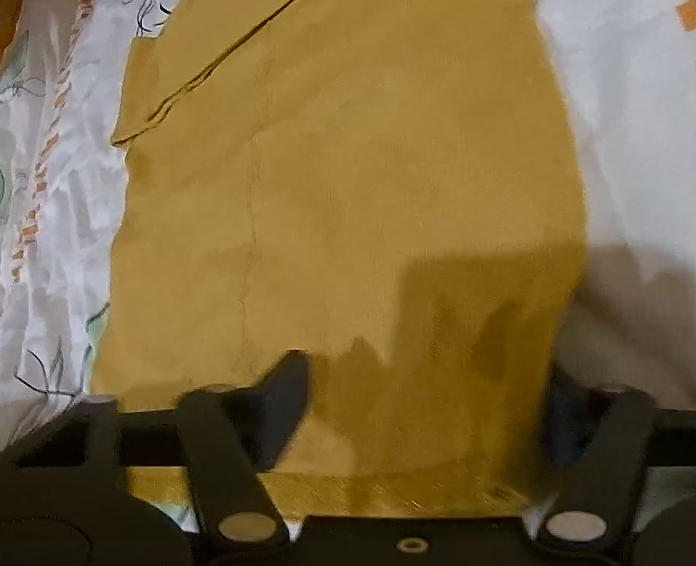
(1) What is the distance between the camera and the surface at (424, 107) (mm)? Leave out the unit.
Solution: 244
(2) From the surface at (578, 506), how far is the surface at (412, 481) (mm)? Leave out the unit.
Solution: 141
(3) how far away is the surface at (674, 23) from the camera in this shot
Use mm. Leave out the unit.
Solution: 147
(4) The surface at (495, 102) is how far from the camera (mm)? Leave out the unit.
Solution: 215
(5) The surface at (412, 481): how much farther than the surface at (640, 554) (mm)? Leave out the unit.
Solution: 145
